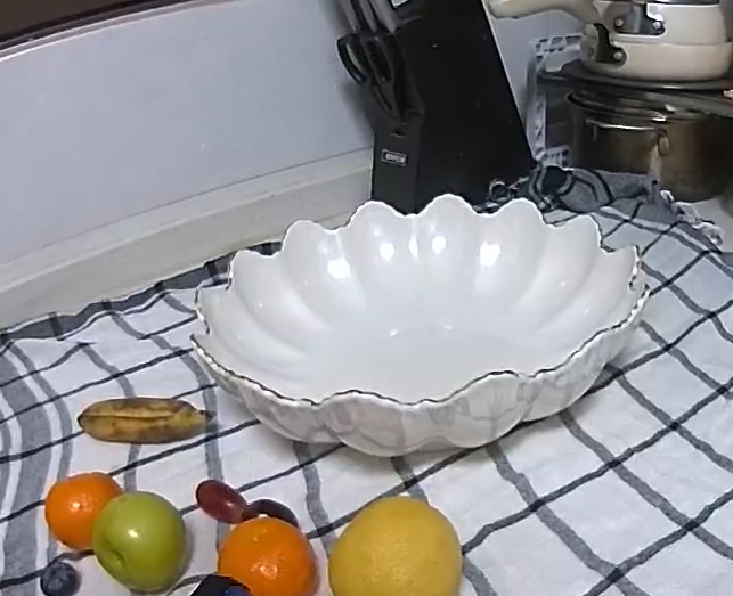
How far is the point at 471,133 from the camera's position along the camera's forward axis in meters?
0.690

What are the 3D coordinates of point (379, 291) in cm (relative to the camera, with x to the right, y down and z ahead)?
(0.9, -0.5, 54.2)

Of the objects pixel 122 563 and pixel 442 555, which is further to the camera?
pixel 122 563

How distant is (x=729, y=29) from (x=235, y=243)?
23.12 inches

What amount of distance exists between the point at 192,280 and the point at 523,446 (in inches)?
14.82

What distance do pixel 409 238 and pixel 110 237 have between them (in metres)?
0.308

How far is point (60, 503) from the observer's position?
1.110 feet

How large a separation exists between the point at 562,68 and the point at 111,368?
0.589 metres

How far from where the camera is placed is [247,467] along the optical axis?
39.8 cm

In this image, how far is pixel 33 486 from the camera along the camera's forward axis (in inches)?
16.17

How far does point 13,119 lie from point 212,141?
8.14 inches

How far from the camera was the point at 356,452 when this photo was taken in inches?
15.58

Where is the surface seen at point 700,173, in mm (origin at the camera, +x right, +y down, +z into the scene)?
(353, -142, 692)

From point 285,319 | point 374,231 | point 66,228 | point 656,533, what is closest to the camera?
point 656,533

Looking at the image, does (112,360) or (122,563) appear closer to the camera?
(122,563)

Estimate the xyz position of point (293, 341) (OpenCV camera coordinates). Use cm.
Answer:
(-5.2, 3.0, 49.5)

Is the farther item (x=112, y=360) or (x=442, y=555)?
(x=112, y=360)

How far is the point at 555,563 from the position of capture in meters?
0.298

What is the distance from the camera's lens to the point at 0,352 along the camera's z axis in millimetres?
585

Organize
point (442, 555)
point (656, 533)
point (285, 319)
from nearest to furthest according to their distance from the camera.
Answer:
point (442, 555)
point (656, 533)
point (285, 319)

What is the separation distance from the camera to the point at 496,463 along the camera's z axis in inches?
14.59

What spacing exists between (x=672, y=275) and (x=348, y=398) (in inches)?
13.29

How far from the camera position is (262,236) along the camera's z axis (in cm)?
73.3
